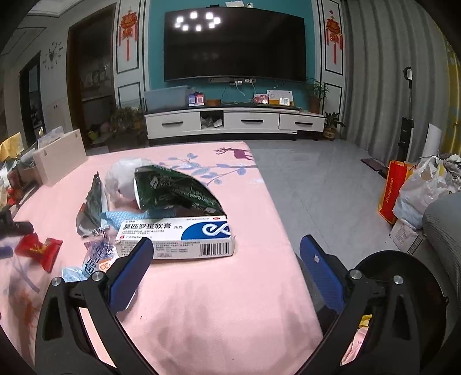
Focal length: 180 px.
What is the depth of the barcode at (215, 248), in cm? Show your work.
True span ≈ 3.2 cm
Edges: (200, 250), (229, 248)
Span in the image = √((229 - 200)² + (250 - 248)²) = 29 px
Distance from the camera = focal length × true span / span in the image = 180 × 3.2 / 29 = 19.9 cm
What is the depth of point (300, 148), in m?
1.703
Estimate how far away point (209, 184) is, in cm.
32.4
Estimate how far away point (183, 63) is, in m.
1.583
